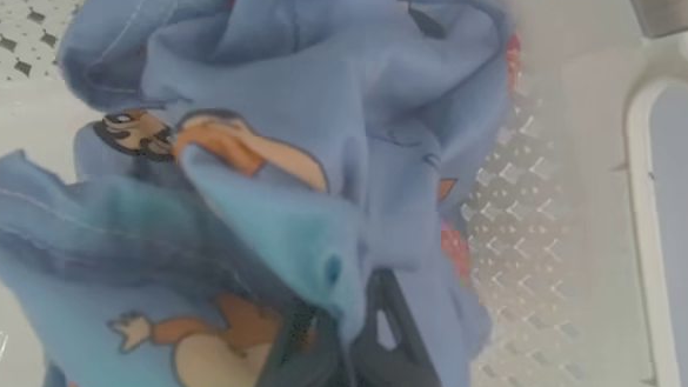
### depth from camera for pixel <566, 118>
14.3cm.

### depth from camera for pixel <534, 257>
16.5cm.

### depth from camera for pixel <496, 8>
14.2cm.

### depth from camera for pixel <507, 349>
18.0cm.

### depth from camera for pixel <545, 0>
13.4cm.

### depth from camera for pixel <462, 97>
13.1cm.

